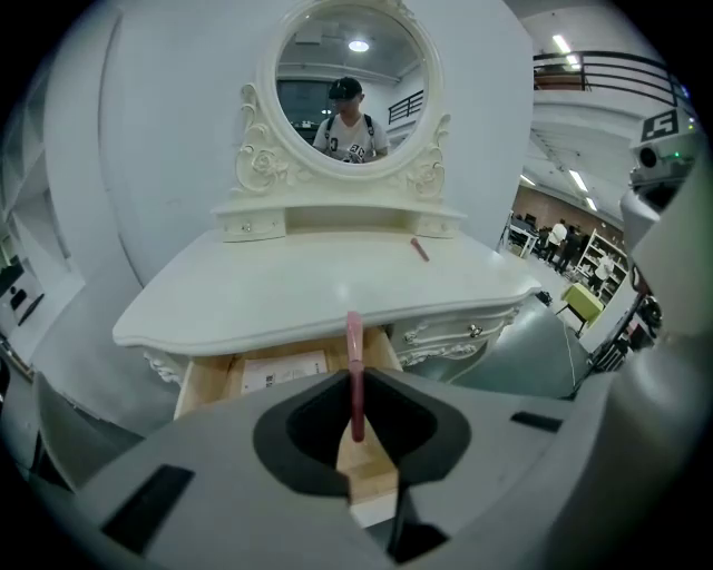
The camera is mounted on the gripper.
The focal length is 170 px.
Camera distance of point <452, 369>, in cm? 64.5cm.
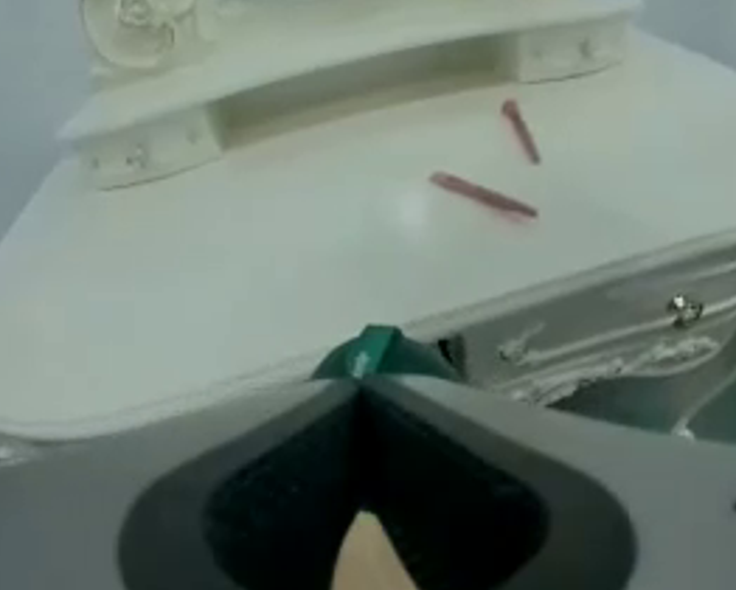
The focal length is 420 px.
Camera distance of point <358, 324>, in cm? 28.6cm.
